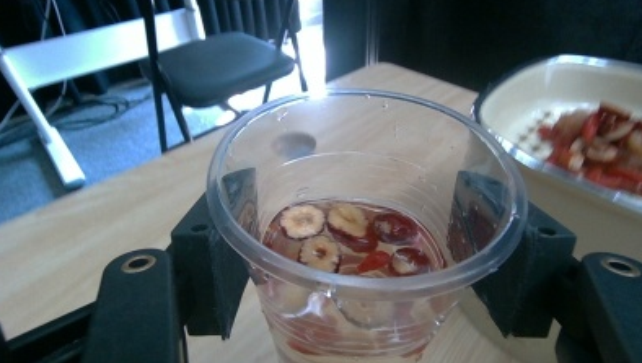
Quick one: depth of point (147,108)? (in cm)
Roughly 170.6 cm

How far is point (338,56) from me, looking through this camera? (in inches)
Roughly 55.2 in

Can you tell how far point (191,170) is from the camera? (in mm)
Roughly 360 mm

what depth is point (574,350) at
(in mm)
Roughly 66 mm

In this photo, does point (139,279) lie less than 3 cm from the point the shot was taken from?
Nope

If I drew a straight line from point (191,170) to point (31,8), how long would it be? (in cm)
Roughly 162.0 cm

